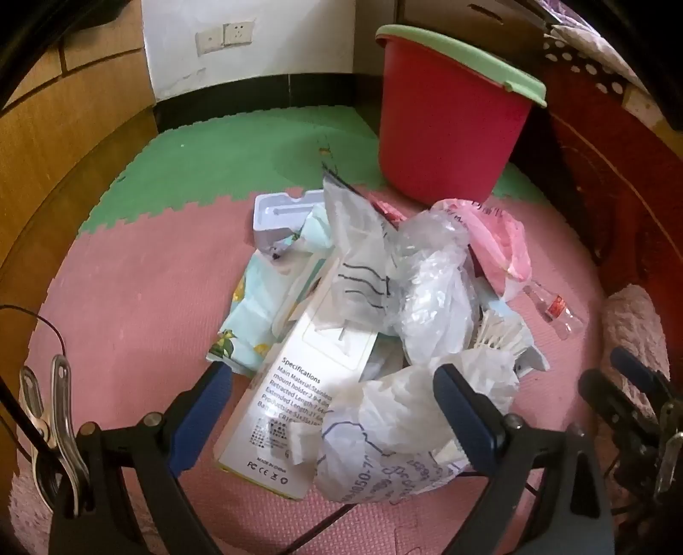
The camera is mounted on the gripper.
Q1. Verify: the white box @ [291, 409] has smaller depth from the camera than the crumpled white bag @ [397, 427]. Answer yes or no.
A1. No.

